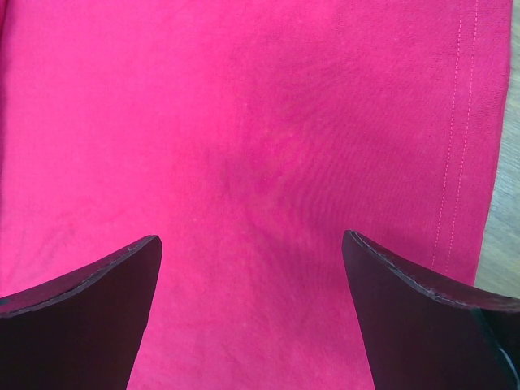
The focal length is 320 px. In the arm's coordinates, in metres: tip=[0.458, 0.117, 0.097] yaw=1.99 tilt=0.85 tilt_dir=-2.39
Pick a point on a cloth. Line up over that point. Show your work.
Cloth: at (244, 132)
Going straight down, the gripper lands at: (288, 219)
Error right in the image ≈ -0.028 m
Error up in the image ≈ 0.057 m
Image right, in the arm's axes = (cos(yaw), sin(yaw)) = (cos(1.99), sin(1.99)) = (-0.407, 0.913)
Image up, in the arm's axes = (-sin(yaw), cos(yaw)) = (-0.913, -0.407)
Move = error right × image right + error up × image up = -0.028 × (-0.407, 0.913) + 0.057 × (-0.913, -0.407) = (-0.041, -0.049) m
Goal = tip + move = (0.458, 0.117) + (-0.041, -0.049) = (0.417, 0.068) m
Distance to move = √((-0.041)² + (-0.049)²) = 0.064 m
Lined up before the move (within 0.02 m)? 0.064 ≥ 0.02, so no
